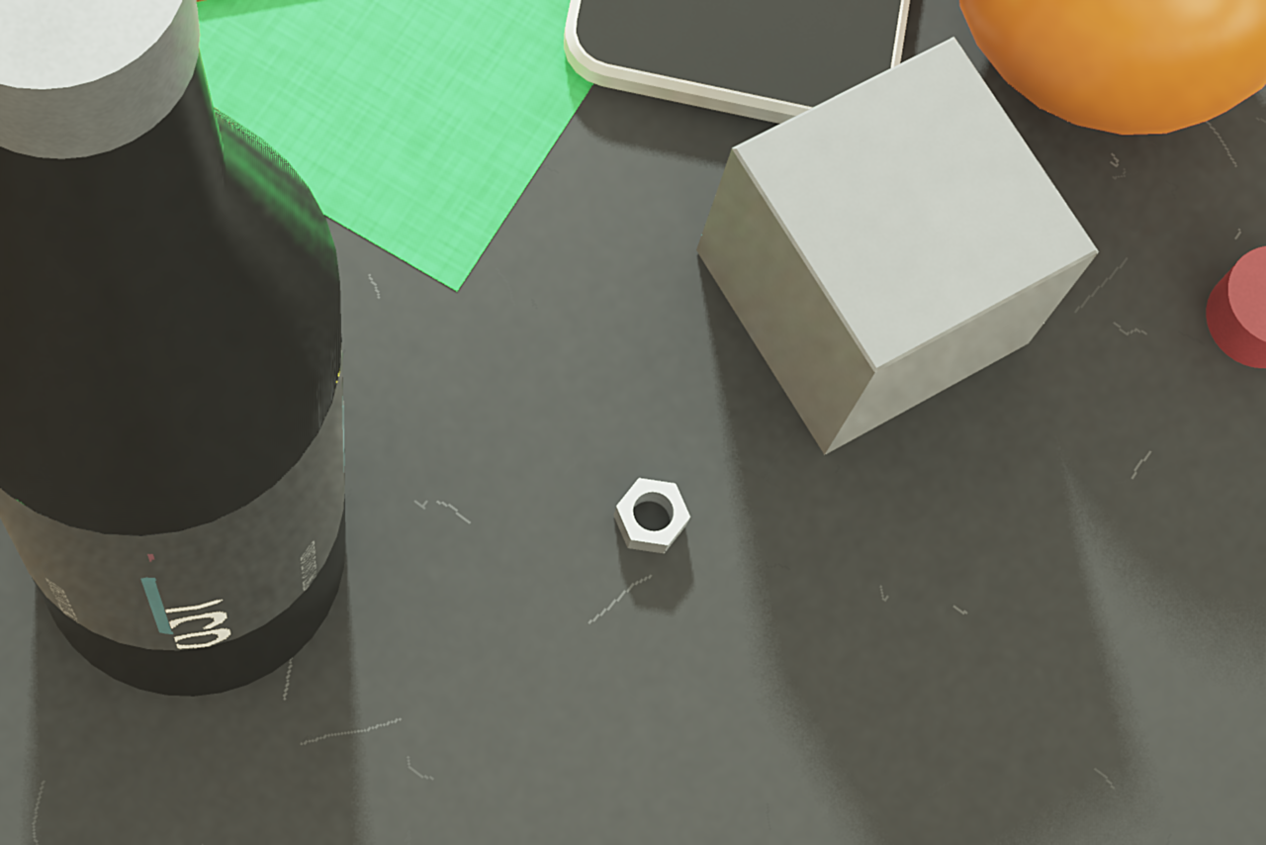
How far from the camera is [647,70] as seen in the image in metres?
0.499

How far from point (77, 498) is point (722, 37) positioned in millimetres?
219

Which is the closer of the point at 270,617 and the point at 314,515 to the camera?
the point at 314,515

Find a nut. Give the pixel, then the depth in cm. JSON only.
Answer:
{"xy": [661, 497], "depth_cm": 47.3}

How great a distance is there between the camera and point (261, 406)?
32.4 cm

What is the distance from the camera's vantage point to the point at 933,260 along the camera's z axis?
0.445 m

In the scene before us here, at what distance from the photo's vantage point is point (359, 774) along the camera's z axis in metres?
0.454

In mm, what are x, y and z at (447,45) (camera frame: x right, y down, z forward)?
(-40, -81, 504)

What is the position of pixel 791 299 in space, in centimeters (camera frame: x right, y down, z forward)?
(3.1, -2.4, 45.8)

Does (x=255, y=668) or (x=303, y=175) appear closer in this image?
(x=255, y=668)

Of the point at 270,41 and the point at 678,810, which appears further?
the point at 270,41

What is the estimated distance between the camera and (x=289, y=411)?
0.330 m

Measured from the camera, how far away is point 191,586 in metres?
0.377

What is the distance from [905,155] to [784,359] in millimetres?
52

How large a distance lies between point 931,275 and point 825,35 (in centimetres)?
8.5

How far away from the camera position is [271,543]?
1.238 ft

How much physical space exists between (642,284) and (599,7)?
6.1 centimetres

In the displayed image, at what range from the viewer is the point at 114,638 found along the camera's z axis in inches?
16.33
